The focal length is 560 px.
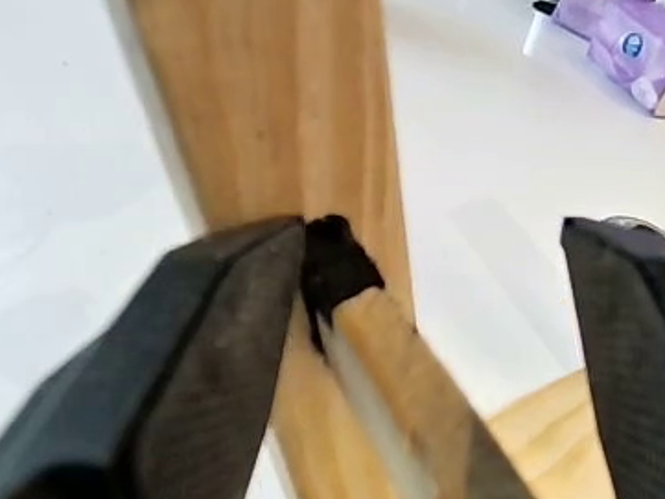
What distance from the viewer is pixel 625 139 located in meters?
0.424

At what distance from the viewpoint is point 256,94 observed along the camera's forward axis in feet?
0.305

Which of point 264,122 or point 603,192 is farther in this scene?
point 603,192

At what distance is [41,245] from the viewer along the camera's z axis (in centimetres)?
28.3

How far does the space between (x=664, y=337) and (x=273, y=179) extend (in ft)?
0.218

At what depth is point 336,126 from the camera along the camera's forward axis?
0.336 feet

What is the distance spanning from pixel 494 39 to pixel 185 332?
0.562m

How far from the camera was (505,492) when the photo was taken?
0.236 ft

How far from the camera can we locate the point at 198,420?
70 millimetres

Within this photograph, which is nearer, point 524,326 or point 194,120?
point 194,120

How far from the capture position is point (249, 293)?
0.082 meters

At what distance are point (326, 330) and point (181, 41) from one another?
2.06 inches

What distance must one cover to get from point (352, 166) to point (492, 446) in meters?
0.057

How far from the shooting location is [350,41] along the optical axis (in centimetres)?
9.8

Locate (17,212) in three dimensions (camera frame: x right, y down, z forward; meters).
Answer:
(-0.151, -0.019, 0.298)

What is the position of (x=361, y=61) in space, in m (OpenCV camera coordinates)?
(0.005, -0.034, 0.101)

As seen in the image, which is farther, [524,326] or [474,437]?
[524,326]

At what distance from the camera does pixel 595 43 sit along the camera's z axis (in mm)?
522

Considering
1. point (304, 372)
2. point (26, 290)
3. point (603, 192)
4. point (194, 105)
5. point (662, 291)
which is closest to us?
point (662, 291)

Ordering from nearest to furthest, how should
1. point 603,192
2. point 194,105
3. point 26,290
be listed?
point 194,105 → point 26,290 → point 603,192

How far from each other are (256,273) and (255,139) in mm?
25

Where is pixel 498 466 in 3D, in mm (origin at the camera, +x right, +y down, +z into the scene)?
(22, 29, 74)
